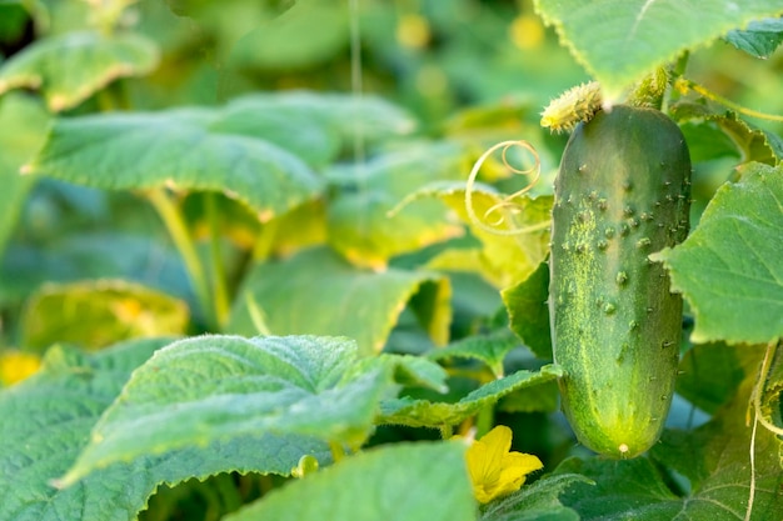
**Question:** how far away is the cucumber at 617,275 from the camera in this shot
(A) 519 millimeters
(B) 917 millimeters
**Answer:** A

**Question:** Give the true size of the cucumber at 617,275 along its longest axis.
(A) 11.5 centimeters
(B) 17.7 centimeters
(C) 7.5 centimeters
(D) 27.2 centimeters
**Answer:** A

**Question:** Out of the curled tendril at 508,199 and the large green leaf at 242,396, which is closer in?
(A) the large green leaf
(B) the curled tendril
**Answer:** A

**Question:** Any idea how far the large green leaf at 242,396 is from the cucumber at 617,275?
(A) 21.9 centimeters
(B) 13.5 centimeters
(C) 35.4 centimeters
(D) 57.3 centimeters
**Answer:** B

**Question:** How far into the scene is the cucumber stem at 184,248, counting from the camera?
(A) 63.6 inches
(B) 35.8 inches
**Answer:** B

